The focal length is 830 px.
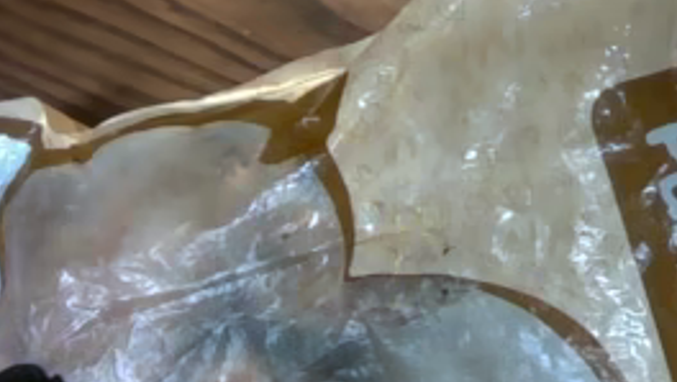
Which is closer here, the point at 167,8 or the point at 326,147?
the point at 326,147

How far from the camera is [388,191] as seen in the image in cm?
14.4

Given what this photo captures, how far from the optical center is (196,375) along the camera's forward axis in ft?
0.550

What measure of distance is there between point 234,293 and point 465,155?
53 mm

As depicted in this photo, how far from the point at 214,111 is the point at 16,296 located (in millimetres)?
57

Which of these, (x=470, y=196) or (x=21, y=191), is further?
(x=21, y=191)

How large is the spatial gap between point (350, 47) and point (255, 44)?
0.078ft

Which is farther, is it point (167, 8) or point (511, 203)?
point (167, 8)

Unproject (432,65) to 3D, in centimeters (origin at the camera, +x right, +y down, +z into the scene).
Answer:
(1.6, -2.1, 14.0)

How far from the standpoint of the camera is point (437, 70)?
140 millimetres

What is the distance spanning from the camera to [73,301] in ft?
0.570

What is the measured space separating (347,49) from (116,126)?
0.047 meters

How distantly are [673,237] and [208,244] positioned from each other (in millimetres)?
84

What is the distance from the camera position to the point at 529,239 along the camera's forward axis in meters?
0.137

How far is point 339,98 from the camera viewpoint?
14.5cm

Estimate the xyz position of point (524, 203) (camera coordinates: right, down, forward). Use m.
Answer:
(0.031, 0.002, 0.135)

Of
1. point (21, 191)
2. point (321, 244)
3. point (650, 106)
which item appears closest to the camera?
point (650, 106)

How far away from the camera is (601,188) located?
131 mm

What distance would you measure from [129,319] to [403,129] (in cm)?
6.7

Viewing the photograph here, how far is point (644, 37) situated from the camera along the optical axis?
0.419ft

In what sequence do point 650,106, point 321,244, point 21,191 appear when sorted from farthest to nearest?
1. point 21,191
2. point 321,244
3. point 650,106

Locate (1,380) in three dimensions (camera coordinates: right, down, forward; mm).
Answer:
(-34, 19, 97)

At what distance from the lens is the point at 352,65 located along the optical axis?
145 millimetres
